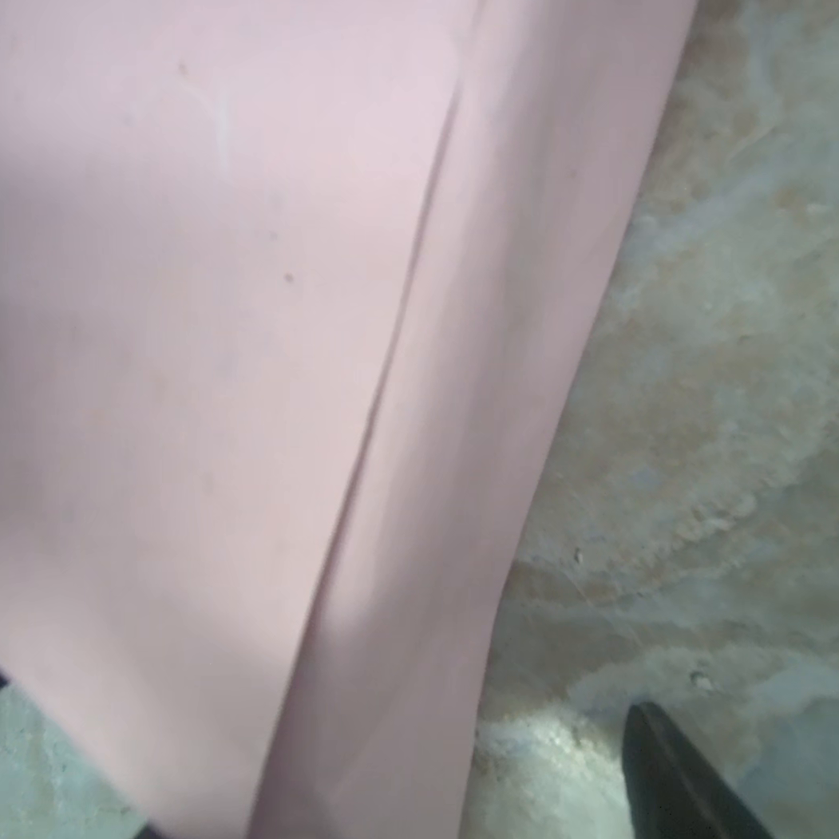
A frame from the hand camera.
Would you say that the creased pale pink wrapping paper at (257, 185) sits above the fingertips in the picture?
Yes
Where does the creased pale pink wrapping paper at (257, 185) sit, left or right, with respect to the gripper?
Left
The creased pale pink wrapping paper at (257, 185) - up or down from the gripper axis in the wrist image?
Up
